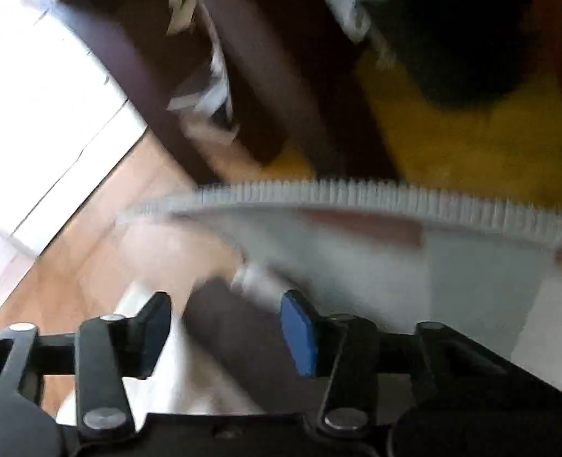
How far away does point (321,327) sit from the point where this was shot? roughly 0.101 m
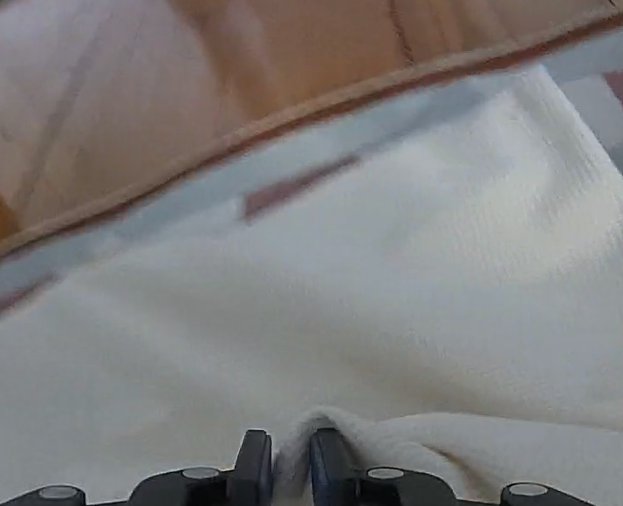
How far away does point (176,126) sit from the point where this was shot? roughly 0.451 m
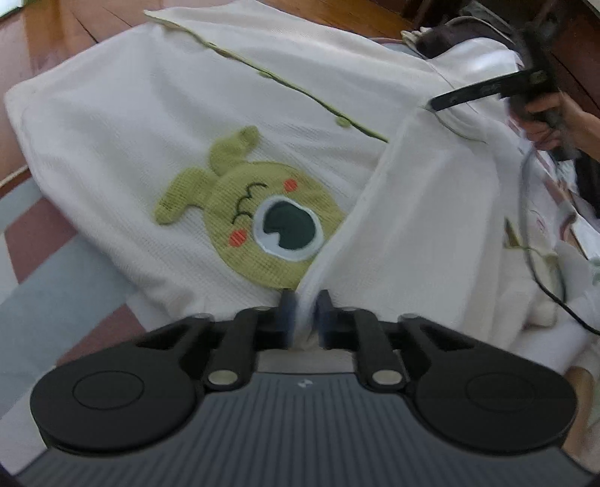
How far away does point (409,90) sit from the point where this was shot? roughly 0.312 m
